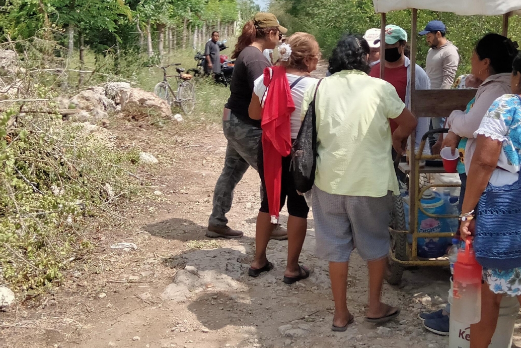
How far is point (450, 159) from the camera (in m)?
4.64
